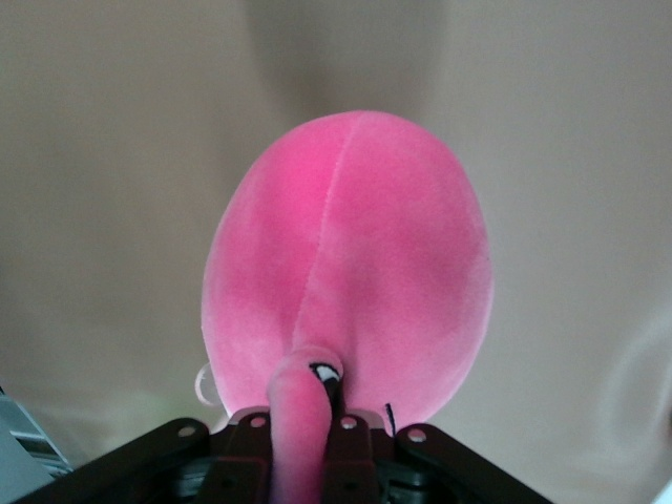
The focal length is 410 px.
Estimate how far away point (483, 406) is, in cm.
56.5
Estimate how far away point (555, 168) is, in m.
0.361
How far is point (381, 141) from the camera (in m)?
0.181
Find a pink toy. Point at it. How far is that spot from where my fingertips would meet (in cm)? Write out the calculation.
Where the fingertips would meet: at (313, 410), depth ≈ 16.4 cm
Pink toy: at (349, 263), depth ≈ 16.7 cm
Forward = object depth - fingertip depth = 16.7 - 16.4 = 0.3 cm
Right of the fingertips ≈ 1.4 cm
Down from the fingertips ≈ -6.0 cm
Total distance = √(forward² + right² + down²) = √(0.3² + 1.4² + (-6.0)²) = 6.2 cm
